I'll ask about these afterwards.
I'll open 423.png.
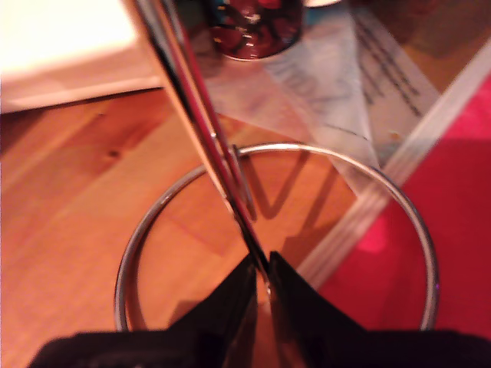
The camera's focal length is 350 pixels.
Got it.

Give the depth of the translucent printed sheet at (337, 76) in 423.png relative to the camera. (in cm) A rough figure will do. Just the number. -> 22
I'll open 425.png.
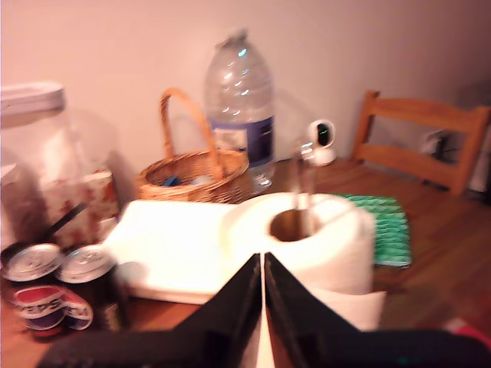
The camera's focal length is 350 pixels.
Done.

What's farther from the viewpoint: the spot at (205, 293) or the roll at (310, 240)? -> spot at (205, 293)
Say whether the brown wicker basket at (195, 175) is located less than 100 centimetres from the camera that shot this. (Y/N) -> Y.
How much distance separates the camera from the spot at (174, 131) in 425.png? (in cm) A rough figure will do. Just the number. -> 78
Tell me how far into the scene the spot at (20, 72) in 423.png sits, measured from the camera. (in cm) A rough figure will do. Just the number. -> 19
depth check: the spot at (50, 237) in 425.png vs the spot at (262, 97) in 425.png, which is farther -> spot at (262, 97) in 425.png
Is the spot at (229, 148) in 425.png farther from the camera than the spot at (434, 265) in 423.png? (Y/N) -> Y.
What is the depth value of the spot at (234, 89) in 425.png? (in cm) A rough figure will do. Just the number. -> 69
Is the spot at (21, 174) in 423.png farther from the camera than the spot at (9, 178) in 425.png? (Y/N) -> N.
